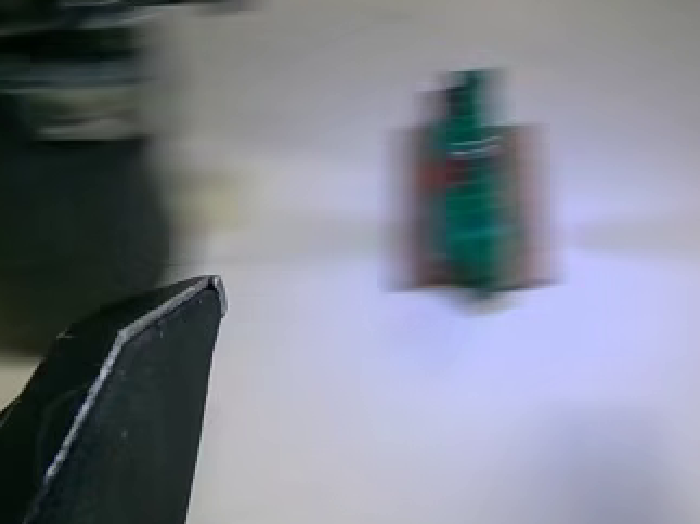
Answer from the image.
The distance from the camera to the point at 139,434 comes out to 0.078 m.
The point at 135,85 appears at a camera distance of 0.114 m.
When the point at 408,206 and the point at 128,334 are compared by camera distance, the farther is the point at 408,206.
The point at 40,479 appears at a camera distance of 0.064 m.
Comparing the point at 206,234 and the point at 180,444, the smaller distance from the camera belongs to the point at 180,444.
